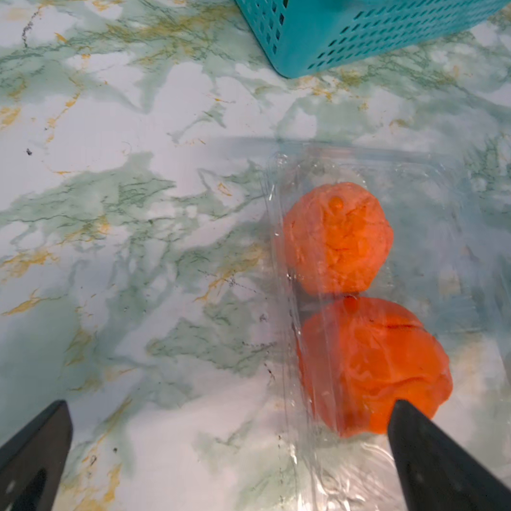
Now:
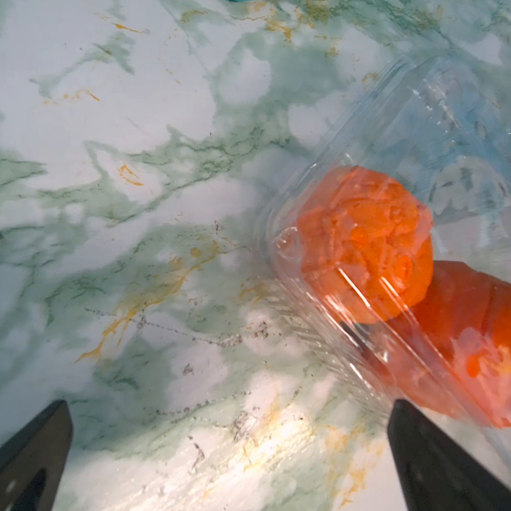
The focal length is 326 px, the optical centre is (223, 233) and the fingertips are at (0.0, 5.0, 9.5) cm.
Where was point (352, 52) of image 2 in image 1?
[379, 105]
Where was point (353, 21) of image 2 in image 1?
[380, 84]
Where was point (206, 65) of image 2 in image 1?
[271, 120]
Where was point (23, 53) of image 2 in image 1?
[163, 119]
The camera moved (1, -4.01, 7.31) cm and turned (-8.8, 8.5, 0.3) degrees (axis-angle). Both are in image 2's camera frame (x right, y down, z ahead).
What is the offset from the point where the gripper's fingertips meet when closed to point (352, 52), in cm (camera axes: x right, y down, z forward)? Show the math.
In image 1: (379, 105)
Lens distortion: small
With the camera's turn undone = (379, 105) rotated by (8.8, -8.5, -0.3) degrees = (331, 52)
Parallax in x = 331 - 352 = -21 px
Pixels from centre = 331 - 223 = 108 px
Depth = (focal length × move right - pixels from centre × move ahead) / parallax = (326 × 1 - 108 × 7.31) / (-21) = (326 - 789.48) / (-21) = -463.48 / (-21) = 22.1 cm
Right of the camera ≈ 8.6 cm
Down from the camera ≈ -11.6 cm
Offset = (right, down, depth) - fingertips = (8.6, -11.6, 22.1) - (0.0, 5.0, 9.5) = (8.6, -16.6, 12.6) cm
Between the fingers? no
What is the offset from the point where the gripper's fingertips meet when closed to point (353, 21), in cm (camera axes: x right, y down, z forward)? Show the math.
In image 1: (380, 84)
Lens distortion: small
With the camera's turn undone = (380, 84) rotated by (8.8, -8.5, -0.3) degrees = (333, 29)
Parallax in x = 333 - 353 = -20 px
Pixels from centre = 333 - 223 = 110 px
Depth = (focal length × move right - pixels from centre × move ahead) / parallax = (326 × 1 - 110 × 7.31) / (-20) = (326 - 804.1) / (-20) = -478.1 / (-20) = 23.9 cm
Right of the camera ≈ 9.5 cm
Down from the camera ≈ -14.6 cm
Offset = (right, down, depth) - fingertips = (9.5, -14.6, 23.9) - (0.0, 5.0, 9.5) = (9.5, -19.6, 14.4) cm
Between the fingers? no
